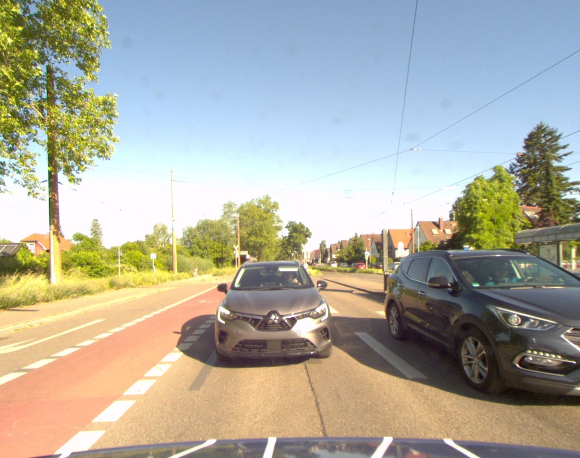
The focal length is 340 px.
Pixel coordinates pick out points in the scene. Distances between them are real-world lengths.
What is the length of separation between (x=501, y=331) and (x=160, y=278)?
27.0m

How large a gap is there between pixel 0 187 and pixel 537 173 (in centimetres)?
8249

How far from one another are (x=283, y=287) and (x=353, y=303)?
6.85 meters

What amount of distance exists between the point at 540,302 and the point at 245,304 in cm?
381

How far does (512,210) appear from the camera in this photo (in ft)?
137

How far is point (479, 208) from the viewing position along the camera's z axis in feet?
136

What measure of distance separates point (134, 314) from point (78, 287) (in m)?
5.50

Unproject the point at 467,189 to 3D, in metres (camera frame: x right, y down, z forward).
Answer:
(20.98, -4.49, 42.85)

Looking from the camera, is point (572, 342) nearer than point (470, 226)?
Yes

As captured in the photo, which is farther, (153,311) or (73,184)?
(73,184)

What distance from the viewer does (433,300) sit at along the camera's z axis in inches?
192

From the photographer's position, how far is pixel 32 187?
12822 millimetres

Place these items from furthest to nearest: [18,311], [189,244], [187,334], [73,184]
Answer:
[189,244] > [73,184] > [18,311] > [187,334]

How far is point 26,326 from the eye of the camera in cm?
877

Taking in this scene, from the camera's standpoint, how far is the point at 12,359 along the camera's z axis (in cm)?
596

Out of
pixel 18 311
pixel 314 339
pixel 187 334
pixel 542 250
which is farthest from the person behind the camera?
pixel 542 250

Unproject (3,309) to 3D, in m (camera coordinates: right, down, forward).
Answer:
(-9.45, 2.64, 10.57)

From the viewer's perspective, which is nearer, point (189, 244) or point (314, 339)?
point (314, 339)

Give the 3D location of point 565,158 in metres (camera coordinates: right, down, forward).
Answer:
(54.19, -13.47, 72.84)

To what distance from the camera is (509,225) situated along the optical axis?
42672mm

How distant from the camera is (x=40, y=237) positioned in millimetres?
63052

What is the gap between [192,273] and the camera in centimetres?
3578

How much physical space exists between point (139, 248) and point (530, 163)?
76426 mm
